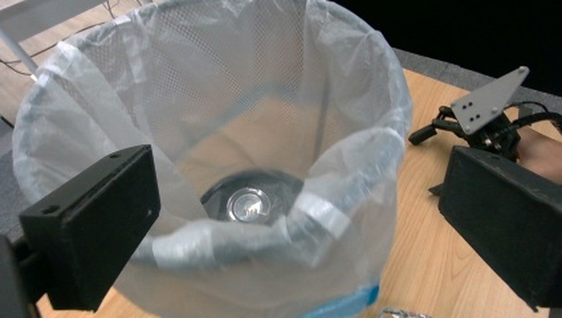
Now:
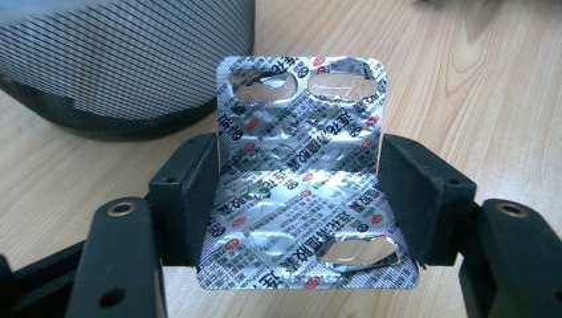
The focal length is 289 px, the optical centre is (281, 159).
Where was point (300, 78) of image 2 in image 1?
out of view
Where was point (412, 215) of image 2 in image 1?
on the gripper
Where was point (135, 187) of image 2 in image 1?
out of view
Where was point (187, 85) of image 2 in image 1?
hidden
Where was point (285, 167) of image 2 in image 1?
out of view
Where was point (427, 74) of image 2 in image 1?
[438, 260]
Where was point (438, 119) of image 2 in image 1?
[446, 298]
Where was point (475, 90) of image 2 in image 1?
[471, 275]
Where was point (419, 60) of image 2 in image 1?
[433, 248]
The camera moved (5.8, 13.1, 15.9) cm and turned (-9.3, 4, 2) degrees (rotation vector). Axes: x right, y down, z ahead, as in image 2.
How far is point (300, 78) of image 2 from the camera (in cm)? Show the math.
In image 1: out of view, so can't triangulate
Estimated depth ≈ 8.7 cm
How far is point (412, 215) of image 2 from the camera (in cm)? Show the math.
In image 1: it moves with the camera, so can't triangulate
Estimated depth ≈ 7.6 cm
